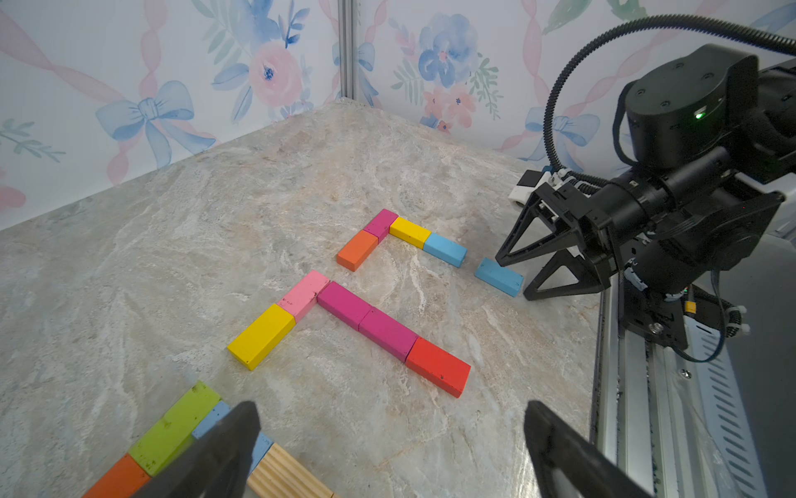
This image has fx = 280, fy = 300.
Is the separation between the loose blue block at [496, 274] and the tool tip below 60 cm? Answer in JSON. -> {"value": true}
